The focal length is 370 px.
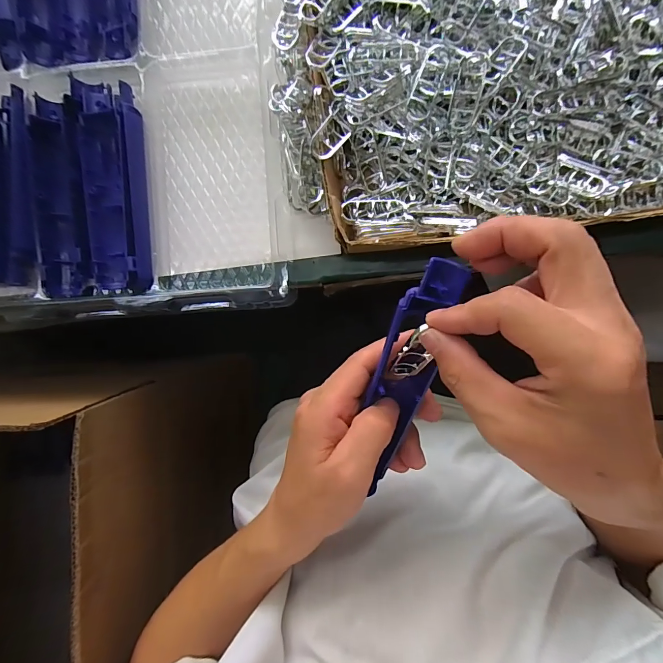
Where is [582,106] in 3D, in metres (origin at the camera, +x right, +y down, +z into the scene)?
(0.204, -0.183, 0.305)

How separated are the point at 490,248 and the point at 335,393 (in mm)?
123

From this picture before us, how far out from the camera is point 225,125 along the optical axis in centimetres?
33.8

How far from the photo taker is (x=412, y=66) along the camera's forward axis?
11.42 inches

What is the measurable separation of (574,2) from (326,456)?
15.54 inches

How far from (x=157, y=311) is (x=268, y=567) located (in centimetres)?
22.0

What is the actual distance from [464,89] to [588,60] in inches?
4.14

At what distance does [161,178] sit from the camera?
34.1 cm

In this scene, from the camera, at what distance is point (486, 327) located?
0.595ft

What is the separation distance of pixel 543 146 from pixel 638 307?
0.56 meters

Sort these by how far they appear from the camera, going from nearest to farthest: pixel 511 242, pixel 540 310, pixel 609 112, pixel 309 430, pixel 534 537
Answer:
pixel 540 310
pixel 511 242
pixel 309 430
pixel 534 537
pixel 609 112

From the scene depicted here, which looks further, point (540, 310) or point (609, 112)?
point (609, 112)

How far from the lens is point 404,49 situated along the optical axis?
28.9cm

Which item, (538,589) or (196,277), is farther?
(196,277)

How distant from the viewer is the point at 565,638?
0.22 meters

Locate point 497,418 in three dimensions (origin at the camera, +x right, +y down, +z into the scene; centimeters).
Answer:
(8.0, 4.2, 18.0)

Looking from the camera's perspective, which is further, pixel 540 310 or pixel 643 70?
pixel 643 70

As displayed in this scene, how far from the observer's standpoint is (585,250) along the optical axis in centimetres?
17.0

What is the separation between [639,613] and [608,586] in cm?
1.8

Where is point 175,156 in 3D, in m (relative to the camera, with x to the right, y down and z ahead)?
(-0.142, -0.159, 0.340)

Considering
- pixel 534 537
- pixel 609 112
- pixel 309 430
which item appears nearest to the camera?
pixel 309 430

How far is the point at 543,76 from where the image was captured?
30.0 cm

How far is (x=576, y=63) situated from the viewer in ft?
0.99
